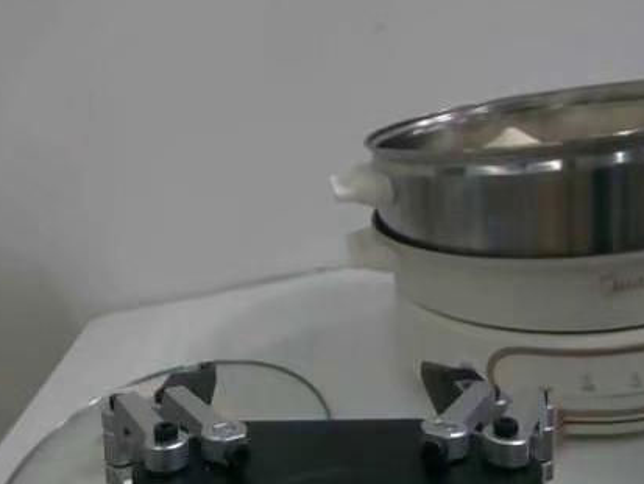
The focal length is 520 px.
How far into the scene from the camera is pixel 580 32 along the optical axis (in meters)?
0.72

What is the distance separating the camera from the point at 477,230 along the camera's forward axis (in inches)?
13.65

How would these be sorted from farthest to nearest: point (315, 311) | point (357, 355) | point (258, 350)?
1. point (315, 311)
2. point (258, 350)
3. point (357, 355)

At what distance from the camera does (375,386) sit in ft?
1.57

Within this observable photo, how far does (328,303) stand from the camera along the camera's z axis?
672 millimetres

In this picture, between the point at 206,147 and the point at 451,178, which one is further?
the point at 206,147

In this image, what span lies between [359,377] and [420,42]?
1.499ft

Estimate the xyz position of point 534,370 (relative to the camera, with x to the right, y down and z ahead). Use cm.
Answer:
(14.4, 8.8, 35.8)

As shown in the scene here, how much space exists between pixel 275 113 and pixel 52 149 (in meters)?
0.32

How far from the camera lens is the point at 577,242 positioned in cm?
32.2

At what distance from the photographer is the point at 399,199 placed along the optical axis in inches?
15.48

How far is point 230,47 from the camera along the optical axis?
68.3 centimetres

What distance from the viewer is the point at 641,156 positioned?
11.84 inches

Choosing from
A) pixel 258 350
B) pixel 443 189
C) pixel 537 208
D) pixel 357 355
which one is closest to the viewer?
pixel 537 208

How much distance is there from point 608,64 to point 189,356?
0.68 m

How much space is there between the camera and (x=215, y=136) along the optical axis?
2.342ft

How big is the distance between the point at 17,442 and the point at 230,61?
515 millimetres

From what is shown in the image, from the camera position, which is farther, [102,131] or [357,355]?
[102,131]

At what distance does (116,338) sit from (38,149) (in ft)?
0.94

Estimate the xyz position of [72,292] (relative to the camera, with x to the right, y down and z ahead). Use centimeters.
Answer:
(-38.0, 7.7, 75.6)

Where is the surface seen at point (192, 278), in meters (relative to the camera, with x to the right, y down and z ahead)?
(-0.197, 0.056, 0.769)

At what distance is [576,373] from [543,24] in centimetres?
53.9

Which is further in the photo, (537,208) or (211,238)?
(211,238)
